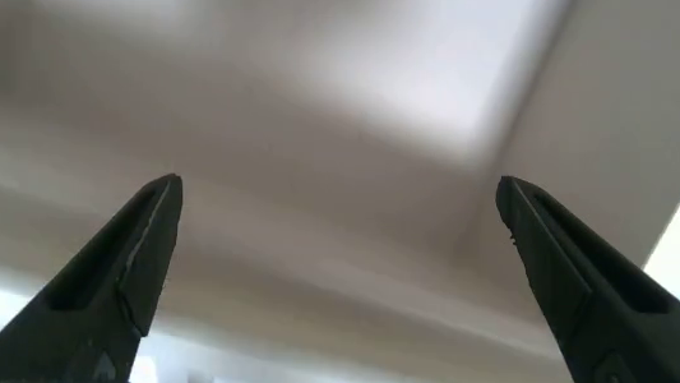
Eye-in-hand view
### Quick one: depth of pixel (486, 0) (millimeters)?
284 mm

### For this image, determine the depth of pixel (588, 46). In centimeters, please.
25.9 cm

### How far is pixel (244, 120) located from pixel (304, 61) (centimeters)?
5.5 cm

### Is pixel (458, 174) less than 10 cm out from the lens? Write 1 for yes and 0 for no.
0

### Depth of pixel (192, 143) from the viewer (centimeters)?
27.4 cm

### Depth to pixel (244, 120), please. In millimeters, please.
274 mm

